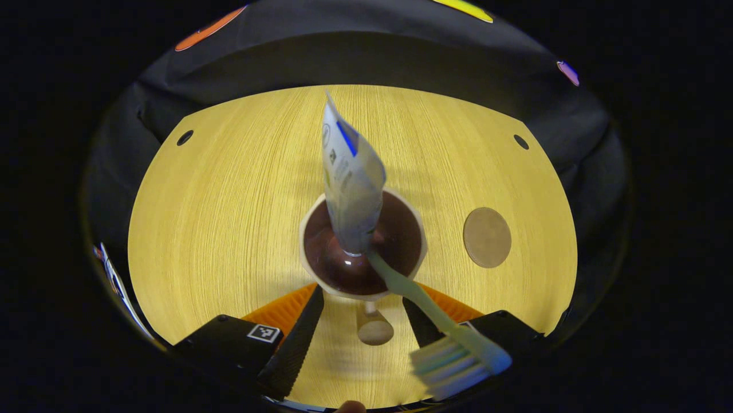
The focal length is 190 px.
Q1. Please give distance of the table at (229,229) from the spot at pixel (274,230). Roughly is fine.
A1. 0.08 m

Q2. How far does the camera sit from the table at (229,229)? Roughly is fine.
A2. 0.22 m

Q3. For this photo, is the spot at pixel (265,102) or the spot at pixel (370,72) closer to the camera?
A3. the spot at pixel (370,72)

